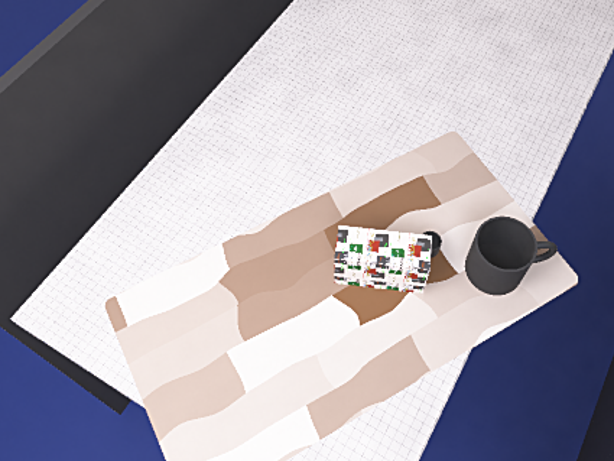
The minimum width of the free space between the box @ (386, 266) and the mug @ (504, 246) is 5.6 centimetres.
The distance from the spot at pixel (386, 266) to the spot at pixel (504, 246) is 19.9 centimetres.
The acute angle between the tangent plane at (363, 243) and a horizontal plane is 0°.
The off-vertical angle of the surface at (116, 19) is 0°.
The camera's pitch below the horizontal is 62°.
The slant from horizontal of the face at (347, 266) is 89°.
